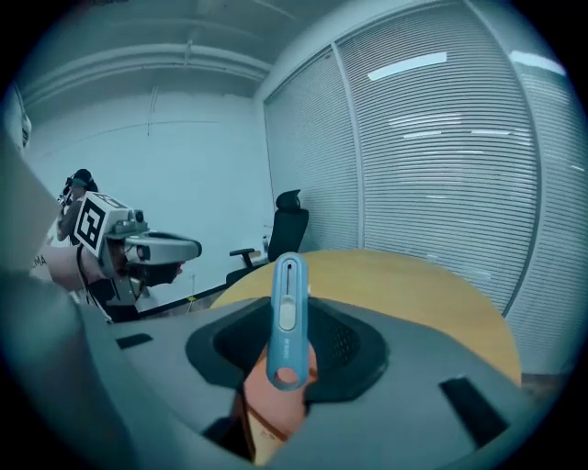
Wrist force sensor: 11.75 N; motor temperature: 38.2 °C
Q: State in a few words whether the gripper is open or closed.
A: Closed on a utility knife.
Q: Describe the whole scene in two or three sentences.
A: A wide-angle fisheye view shows an indoor room with a round wooden table, a black office chair and large windows or glass panels covered by horizontal blinds. In the foreground, a blue utility knife is held up at the gripper. On the left, another device with a black-and-white square marker is visible in front of a pale wall.
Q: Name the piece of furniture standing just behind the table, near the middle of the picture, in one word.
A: Chair
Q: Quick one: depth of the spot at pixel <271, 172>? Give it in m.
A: 1.62
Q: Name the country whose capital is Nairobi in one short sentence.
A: Nairobi is the capital of Kenya.
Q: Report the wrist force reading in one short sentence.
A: The wrist force reading is 11.75 N.
